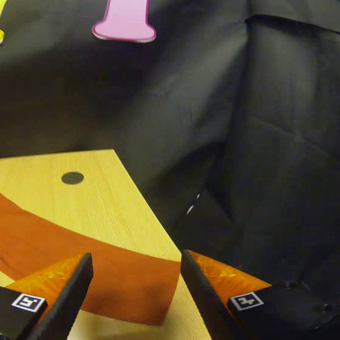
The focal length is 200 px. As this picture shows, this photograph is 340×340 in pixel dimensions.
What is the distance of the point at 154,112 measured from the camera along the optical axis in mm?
540

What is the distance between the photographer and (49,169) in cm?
40.5

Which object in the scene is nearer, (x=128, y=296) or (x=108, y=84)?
(x=128, y=296)

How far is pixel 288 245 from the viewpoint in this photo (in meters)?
0.465

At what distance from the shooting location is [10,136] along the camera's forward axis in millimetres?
373

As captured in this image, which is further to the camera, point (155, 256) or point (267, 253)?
point (267, 253)

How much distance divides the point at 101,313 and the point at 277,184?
1.795ft

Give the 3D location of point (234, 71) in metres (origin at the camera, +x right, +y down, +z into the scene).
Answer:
(0.245, -0.391, 0.585)

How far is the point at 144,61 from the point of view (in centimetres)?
43.9

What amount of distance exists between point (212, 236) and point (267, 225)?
257 mm

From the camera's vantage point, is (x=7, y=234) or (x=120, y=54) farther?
(x=120, y=54)

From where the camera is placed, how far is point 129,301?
177mm

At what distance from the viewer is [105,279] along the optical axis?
20.0 centimetres

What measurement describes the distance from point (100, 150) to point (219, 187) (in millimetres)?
458

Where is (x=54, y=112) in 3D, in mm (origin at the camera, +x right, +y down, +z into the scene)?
(-282, -165, 404)

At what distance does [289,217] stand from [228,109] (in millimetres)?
460

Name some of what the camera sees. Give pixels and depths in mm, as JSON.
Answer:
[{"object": "table", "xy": [106, 200], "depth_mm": 348}]

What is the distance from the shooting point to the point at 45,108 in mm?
384
